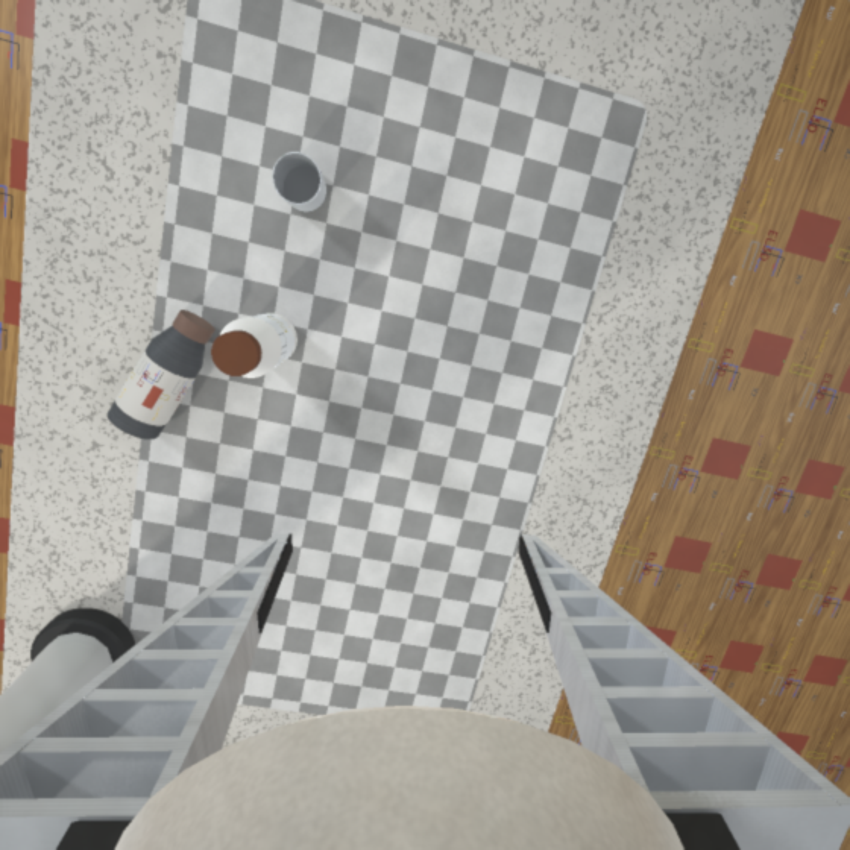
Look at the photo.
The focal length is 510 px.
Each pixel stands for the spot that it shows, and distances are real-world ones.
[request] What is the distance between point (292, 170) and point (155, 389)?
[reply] About 21.0 centimeters
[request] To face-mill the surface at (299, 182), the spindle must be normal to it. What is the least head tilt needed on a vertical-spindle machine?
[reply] About 0 deg
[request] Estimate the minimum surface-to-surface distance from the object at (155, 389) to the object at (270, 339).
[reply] About 2.1 centimeters
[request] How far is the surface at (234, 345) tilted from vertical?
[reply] About 90 deg
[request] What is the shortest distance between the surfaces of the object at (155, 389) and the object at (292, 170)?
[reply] About 12.0 centimeters
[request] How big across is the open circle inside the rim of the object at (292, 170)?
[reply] About 3.5 centimeters
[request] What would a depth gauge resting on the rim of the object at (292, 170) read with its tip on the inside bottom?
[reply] About 3.7 centimeters
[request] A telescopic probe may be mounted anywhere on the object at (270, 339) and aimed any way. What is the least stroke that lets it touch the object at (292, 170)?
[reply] About 8.7 centimeters
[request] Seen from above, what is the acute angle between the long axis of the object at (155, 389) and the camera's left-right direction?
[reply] About 54 deg
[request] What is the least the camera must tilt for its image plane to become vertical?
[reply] About 75 deg
